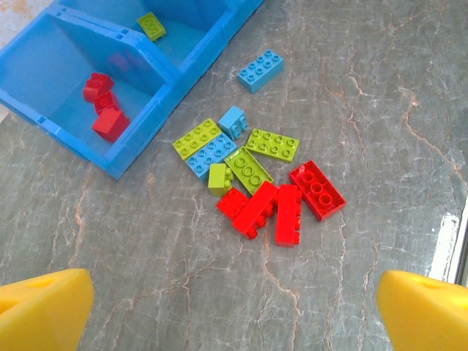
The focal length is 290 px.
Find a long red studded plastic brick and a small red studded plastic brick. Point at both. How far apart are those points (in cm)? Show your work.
Long red studded plastic brick: at (259, 208), depth ≈ 31.6 cm
Small red studded plastic brick: at (324, 200), depth ≈ 32.1 cm
Gap in the image plane ≈ 7.4 cm
Depth gap = 32.1 − 31.6 = 0.5 cm
Distance = √(gap in the image plane² + depth gap²) = √(7.4² + 0.5²) = 7.4 cm
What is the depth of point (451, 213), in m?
0.30
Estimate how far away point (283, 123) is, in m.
0.39
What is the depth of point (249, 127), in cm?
39.9
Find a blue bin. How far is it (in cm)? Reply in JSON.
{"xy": [78, 38], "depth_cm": 43.7}
